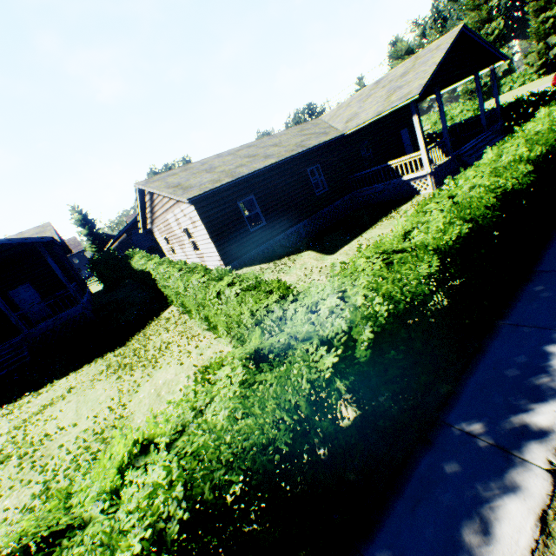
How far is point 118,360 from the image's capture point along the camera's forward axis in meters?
9.63

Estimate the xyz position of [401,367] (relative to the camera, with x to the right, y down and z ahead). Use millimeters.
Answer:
(1577, 1134, 3541)

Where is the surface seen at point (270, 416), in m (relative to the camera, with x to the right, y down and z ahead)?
(-0.07, 1.30, 2.60)

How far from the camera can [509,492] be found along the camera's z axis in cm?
274

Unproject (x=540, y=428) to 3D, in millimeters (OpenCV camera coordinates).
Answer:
(2932, 1682, 3102)

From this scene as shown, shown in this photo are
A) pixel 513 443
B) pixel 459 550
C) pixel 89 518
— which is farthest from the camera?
pixel 513 443

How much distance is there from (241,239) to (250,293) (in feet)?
24.4

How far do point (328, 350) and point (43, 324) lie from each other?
50.7 ft

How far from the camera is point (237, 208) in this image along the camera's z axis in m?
13.6

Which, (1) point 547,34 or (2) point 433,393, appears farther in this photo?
(1) point 547,34

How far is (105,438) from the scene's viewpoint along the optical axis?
625 centimetres

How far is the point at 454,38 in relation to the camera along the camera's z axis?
44.5 ft

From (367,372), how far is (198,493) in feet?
6.78

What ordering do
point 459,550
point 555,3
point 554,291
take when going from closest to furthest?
point 459,550, point 554,291, point 555,3

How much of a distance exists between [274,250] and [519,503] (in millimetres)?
12390

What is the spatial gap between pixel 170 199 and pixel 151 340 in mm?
7501

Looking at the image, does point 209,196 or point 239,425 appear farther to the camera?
point 209,196

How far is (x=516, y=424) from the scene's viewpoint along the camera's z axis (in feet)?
10.6

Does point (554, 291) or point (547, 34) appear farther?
point (547, 34)

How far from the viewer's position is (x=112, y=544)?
75.1 inches

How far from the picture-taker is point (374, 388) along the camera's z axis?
3.48 meters

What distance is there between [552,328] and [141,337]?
36.8ft

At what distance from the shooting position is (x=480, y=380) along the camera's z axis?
3.91 metres
